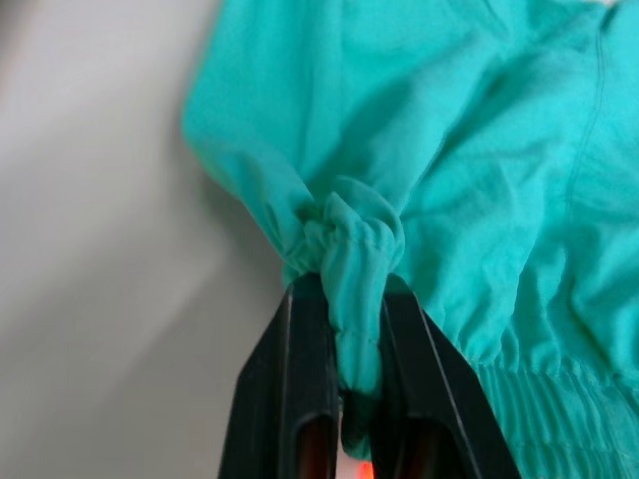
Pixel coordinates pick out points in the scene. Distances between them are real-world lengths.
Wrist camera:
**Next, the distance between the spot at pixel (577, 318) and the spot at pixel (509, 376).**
approx 3.8 cm

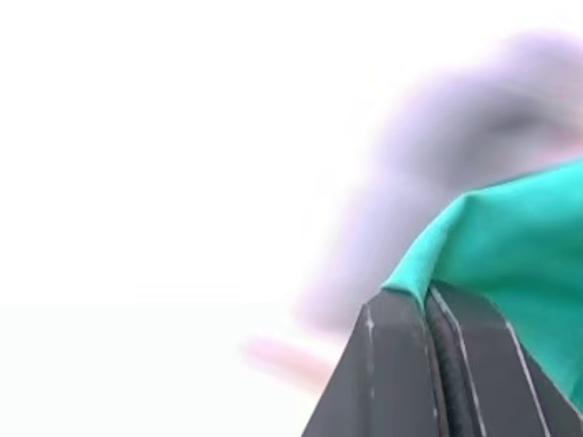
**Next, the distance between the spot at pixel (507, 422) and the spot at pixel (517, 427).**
approx 0.1 cm

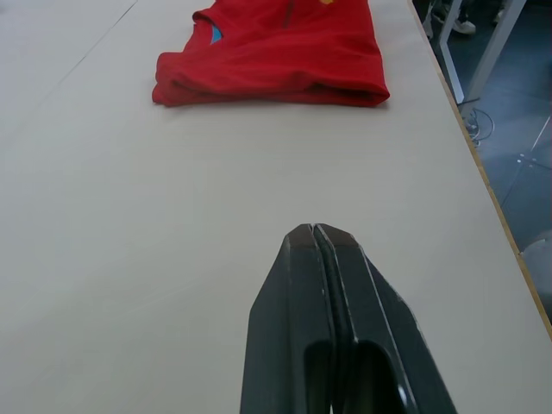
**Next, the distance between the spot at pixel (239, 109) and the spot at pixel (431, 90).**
approx 17.7 cm

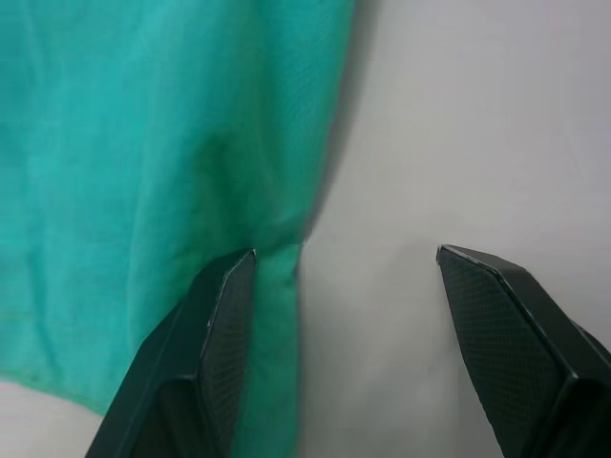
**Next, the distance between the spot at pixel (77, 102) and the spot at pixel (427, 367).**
approx 12.1 cm

